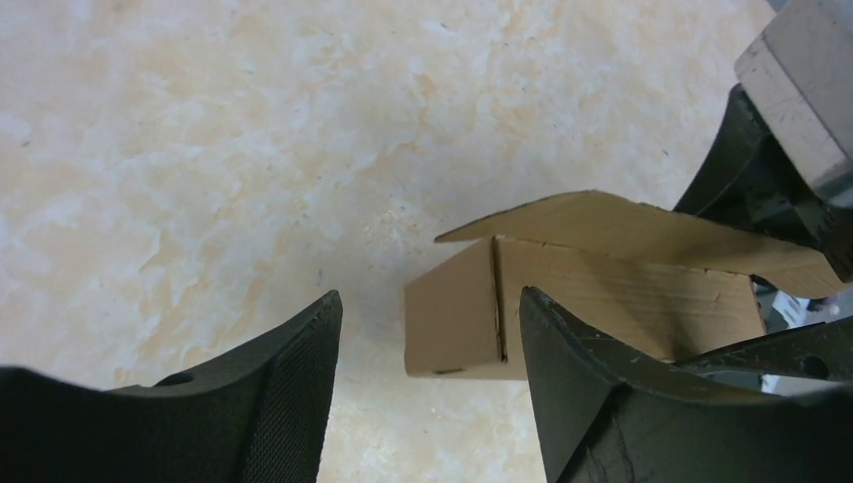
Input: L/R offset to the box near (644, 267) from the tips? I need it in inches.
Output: Relative to the jaws, the side-to-side position of the box is 4.0 inches to the right.
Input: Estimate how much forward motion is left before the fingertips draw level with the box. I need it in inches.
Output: The forward offset of the box from the gripper's fingertips along the tool axis is 1.7 inches.
